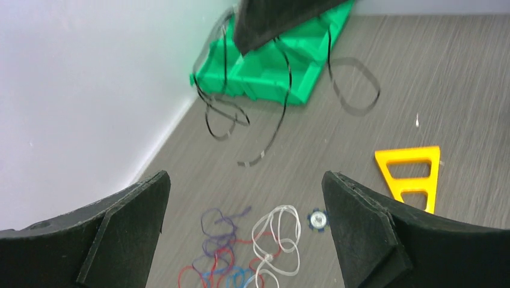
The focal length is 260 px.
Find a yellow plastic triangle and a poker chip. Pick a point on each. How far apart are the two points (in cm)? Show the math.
Yellow plastic triangle: at (422, 154), depth ≈ 41.9 cm
Poker chip: at (317, 219), depth ≈ 44.7 cm
Offset across the image ≈ 19.9 cm
Depth offset = 44.7 − 41.9 = 2.8 cm
Straight-line distance = √(offset across the image² + depth offset²) = √(19.9² + 2.8²) = 20.1 cm
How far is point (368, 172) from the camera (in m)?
0.455
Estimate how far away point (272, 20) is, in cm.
14.5
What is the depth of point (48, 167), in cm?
54.6
